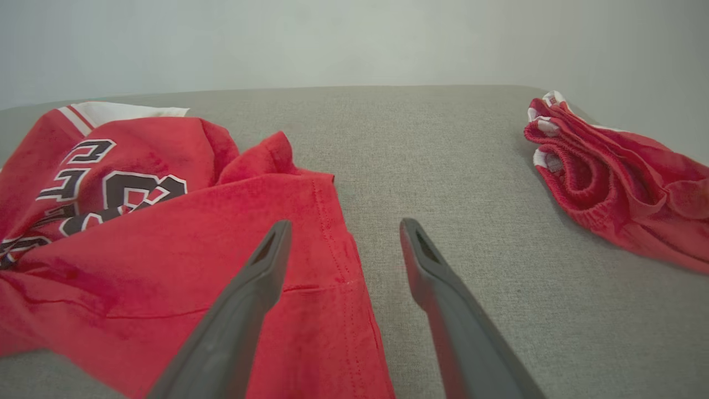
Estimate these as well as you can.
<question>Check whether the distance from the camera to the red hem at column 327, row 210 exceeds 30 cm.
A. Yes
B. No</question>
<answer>B. No</answer>
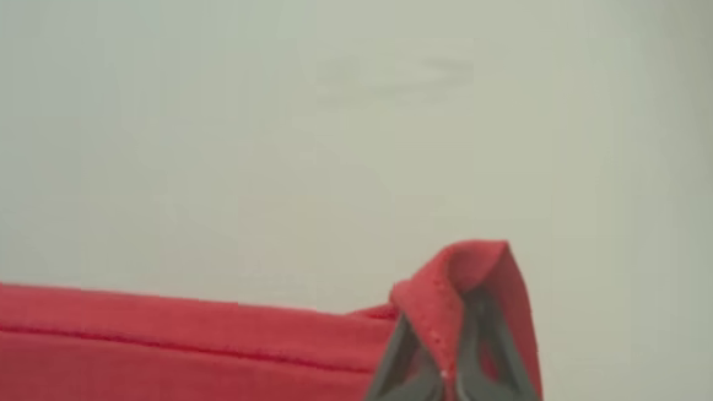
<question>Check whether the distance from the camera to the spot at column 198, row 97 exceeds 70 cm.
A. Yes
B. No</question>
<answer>B. No</answer>
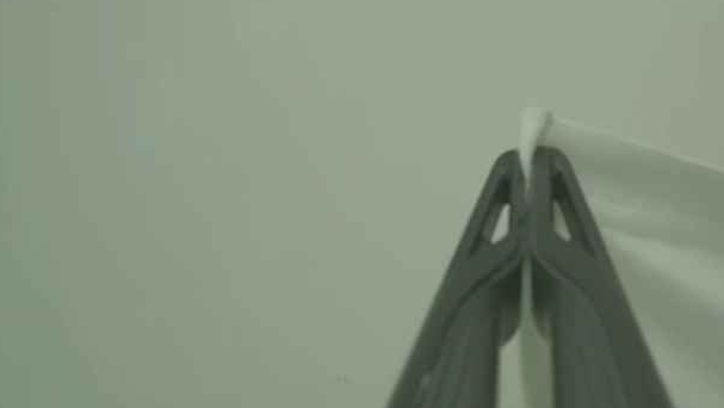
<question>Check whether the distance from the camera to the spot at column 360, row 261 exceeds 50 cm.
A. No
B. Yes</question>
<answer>A. No</answer>
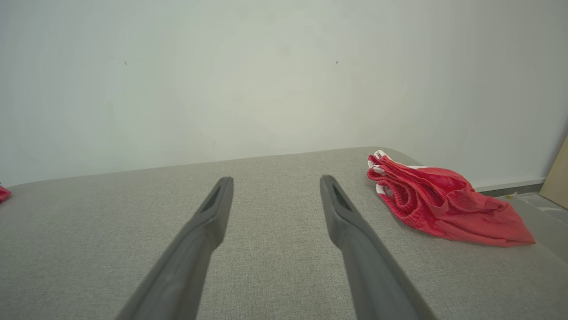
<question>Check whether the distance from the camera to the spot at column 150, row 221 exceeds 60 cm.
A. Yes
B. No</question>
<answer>B. No</answer>
